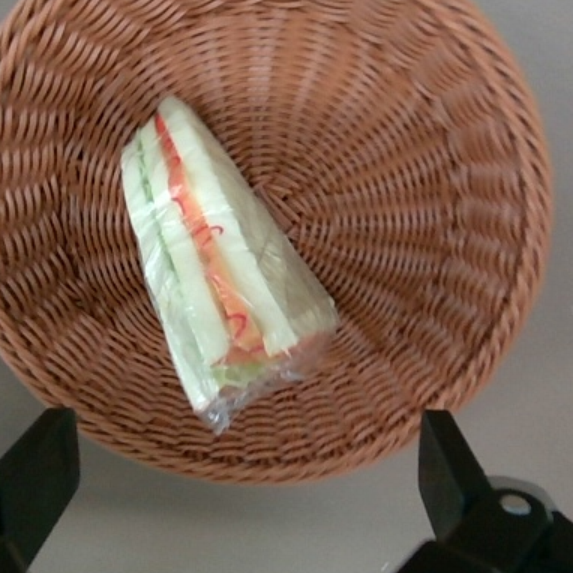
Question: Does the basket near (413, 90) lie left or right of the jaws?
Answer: right

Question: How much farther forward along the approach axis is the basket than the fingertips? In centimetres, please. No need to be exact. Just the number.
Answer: 16

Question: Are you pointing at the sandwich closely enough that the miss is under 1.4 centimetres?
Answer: nope

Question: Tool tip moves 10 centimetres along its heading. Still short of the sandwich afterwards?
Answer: nope

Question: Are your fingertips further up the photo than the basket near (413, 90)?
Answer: nope

